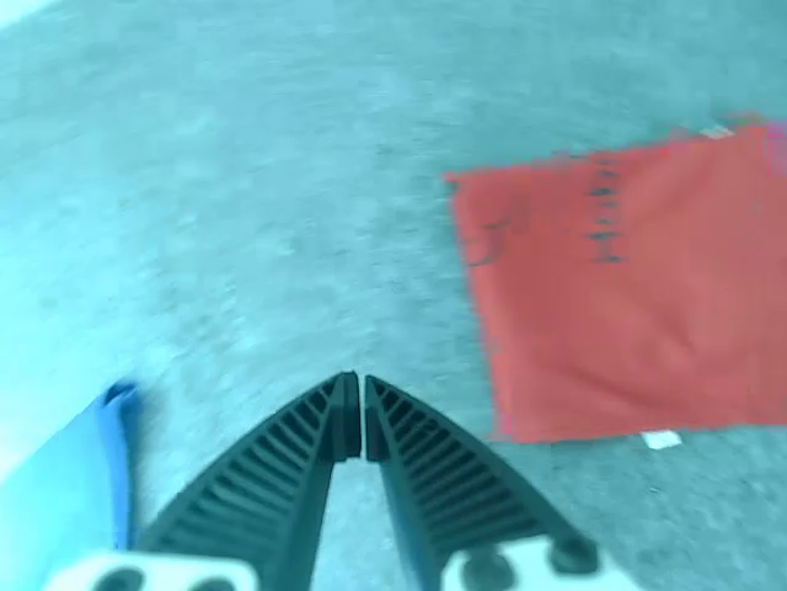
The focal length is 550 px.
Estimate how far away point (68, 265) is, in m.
0.337
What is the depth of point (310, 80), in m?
0.339
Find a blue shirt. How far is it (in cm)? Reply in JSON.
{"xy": [68, 494], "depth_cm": 30.6}
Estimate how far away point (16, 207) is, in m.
0.345
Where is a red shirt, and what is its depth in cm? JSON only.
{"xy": [627, 289], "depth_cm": 29.4}
